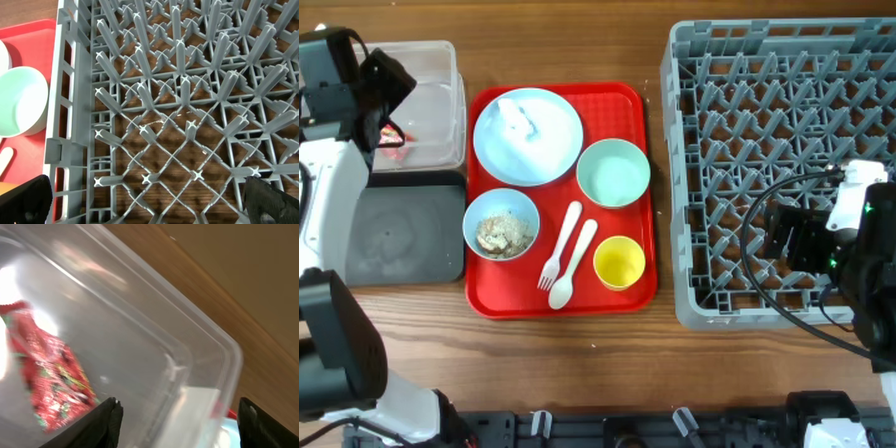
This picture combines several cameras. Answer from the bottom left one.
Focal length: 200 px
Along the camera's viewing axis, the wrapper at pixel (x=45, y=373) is 8.4 inches out.
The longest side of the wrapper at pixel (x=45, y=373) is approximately 5.6 inches.
